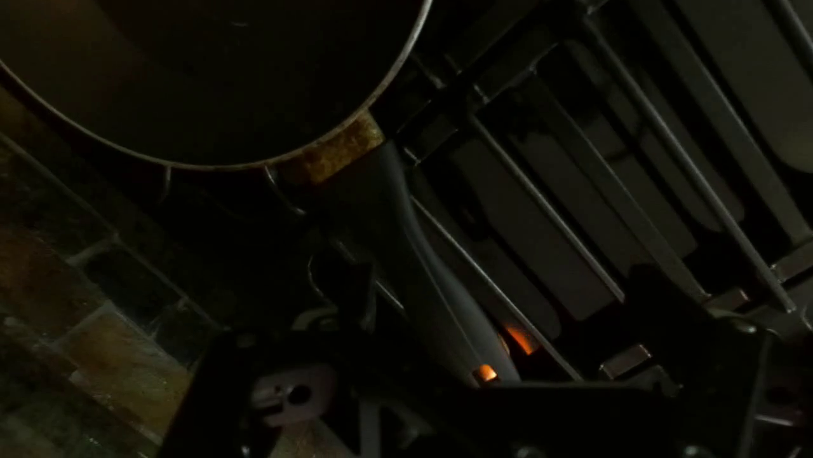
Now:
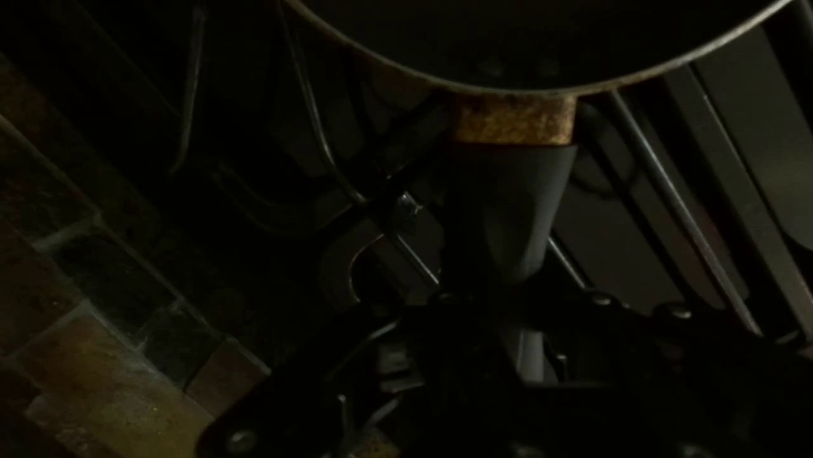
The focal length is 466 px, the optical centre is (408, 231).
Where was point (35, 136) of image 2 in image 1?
[64, 176]
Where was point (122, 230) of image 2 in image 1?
[135, 245]
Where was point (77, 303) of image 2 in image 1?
[101, 303]
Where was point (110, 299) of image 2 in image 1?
[127, 300]
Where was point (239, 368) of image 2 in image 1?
hidden
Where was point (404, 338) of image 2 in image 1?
on the gripper
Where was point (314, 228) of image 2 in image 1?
[276, 235]
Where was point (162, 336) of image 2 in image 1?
[170, 328]
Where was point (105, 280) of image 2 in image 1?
[123, 285]
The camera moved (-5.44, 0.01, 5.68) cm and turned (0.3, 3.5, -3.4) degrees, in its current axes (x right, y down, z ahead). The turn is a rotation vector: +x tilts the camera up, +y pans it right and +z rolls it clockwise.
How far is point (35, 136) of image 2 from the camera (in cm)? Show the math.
In image 1: (64, 176)
Lens distortion: small
With the camera's turn undone = (64, 176) rotated by (-0.3, -3.5, 3.4) degrees = (22, 154)
Shift in y = 154 − 136 = 18 px
Pixels from centre = 154 − 231 = -77 px
Depth = (focal length × move down − pixels from centre × move ahead) / shift = (466 × 0.01 − (-77) × 5.68) / 18 = (4.66 − (-437.36)) / 18 = 442.02 / 18 = 24.6 cm
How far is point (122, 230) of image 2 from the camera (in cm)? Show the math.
In image 1: (135, 245)
Lens distortion: small
With the camera's turn undone = (135, 245) rotated by (-0.3, -3.5, 3.4) degrees = (95, 230)
Shift in x = 95 − 122 = -27 px
Pixels from centre = 95 − 408 = -313 px
Depth = (focal length × move right − pixels from centre × move ahead) / shift = (466 × (-5.44) − (-313) × 5.68) / (-27) = (-2535.04 − (-1777.84)) / (-27) = -757.2 / (-27) = 28.0 cm
